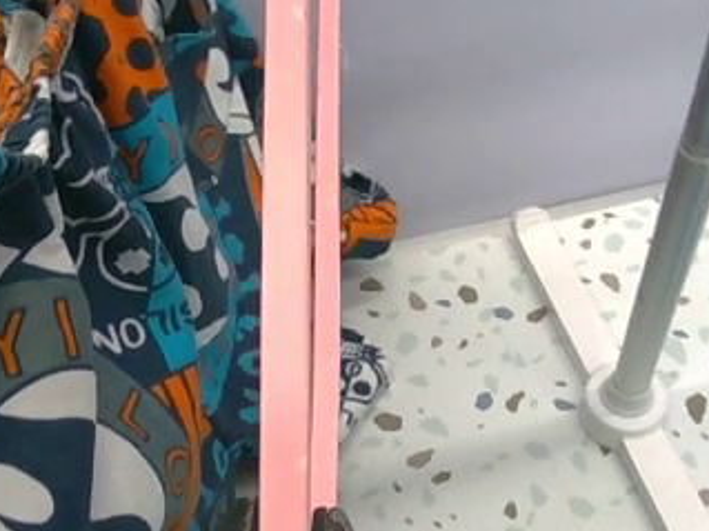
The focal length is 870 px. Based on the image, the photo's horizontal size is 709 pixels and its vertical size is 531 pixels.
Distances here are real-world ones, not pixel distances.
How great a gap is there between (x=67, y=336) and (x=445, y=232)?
1.659 ft

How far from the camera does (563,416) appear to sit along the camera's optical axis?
61.5 cm

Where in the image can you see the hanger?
(287,172)

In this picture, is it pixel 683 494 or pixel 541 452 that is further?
pixel 541 452

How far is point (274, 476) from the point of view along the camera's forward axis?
11.3 cm

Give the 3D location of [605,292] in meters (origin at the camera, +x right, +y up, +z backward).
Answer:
(0.196, -0.022, -0.683)

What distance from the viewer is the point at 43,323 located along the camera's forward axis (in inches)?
10.11

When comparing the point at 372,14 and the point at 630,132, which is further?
the point at 630,132

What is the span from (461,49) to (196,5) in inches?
10.01

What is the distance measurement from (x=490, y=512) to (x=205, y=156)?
298mm

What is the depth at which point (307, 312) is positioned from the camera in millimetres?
123

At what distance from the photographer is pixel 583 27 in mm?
633

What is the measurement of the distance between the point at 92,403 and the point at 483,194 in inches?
20.20

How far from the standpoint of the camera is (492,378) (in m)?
0.64

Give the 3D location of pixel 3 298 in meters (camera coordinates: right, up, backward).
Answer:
(-0.103, -0.010, -0.252)

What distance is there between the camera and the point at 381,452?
23.95 inches

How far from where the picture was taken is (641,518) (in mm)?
560

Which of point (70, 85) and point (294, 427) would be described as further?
point (70, 85)
